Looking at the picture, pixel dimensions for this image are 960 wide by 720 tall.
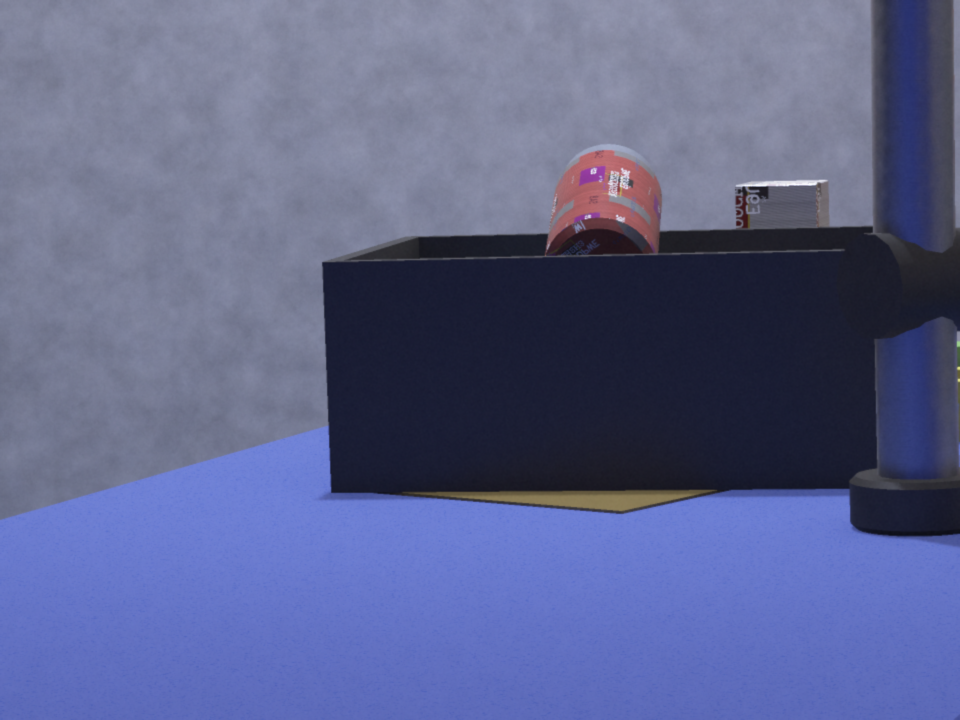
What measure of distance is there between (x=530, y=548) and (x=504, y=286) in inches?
11.62

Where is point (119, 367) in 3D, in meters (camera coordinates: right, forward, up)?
(-0.572, 5.013, -0.012)

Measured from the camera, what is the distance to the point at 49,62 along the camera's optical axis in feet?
16.295

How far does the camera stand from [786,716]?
4.945 ft

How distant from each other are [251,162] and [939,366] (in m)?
3.026

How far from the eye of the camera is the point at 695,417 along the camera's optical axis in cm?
226.6

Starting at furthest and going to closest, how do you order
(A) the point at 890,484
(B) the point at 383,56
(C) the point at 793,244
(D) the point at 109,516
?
1. (B) the point at 383,56
2. (C) the point at 793,244
3. (D) the point at 109,516
4. (A) the point at 890,484

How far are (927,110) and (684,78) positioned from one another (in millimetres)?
2959

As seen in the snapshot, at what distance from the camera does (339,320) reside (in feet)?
7.567

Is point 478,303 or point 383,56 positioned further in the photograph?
point 383,56

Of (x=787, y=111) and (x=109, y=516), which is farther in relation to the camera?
(x=787, y=111)

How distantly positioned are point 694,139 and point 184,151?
804 millimetres

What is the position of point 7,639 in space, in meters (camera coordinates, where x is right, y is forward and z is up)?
(-0.266, 1.781, -0.157)

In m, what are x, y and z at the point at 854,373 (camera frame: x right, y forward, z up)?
(0.266, 2.242, -0.010)

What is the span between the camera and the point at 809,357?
2.247m

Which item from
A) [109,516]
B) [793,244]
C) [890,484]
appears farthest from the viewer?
[793,244]

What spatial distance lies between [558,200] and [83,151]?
2.675m

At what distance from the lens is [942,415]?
2.049 m

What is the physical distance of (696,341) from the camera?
226.0 centimetres

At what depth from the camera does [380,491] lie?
7.591 feet

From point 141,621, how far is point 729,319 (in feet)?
1.960

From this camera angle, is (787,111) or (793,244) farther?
(787,111)

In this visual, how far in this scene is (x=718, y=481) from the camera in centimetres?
226.8
